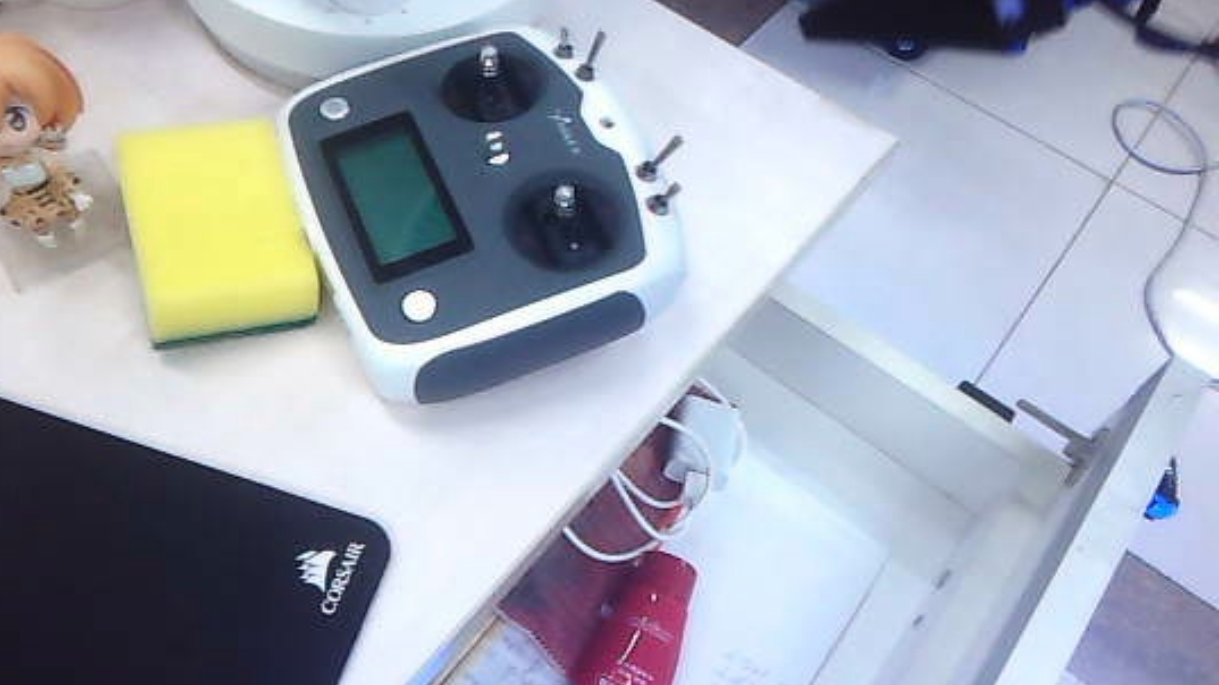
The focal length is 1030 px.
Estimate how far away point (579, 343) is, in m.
0.426
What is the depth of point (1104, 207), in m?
1.650
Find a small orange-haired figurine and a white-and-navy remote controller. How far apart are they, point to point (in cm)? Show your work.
Small orange-haired figurine: pixel (12, 144), depth: about 41.5 cm
White-and-navy remote controller: pixel (489, 212), depth: about 43.5 cm
Offset in the image plane: about 19.2 cm
Depth offset = 43.5 - 41.5 = 2.0 cm
Distance = sqrt(offset in the image plane^2 + depth offset^2) = sqrt(19.2^2 + 2.0^2) = 19.3 cm
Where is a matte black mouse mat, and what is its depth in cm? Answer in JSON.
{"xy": [19, 620], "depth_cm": 37.2}
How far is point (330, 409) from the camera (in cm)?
43.5
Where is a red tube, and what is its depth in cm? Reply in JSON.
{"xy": [623, 679], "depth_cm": 51.8}
